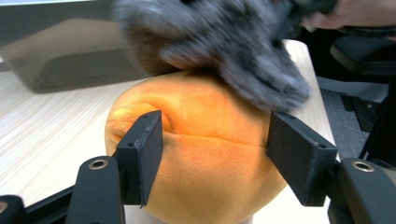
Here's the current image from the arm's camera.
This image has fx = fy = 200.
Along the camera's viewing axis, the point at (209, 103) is 9.2 cm out.
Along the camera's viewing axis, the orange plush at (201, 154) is 8.6 cm out.
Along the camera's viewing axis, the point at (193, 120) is 9.0 cm out.
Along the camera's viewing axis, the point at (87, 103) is 27.5 cm out.
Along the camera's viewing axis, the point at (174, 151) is 8.8 cm out.
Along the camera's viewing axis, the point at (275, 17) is 10.9 cm out.
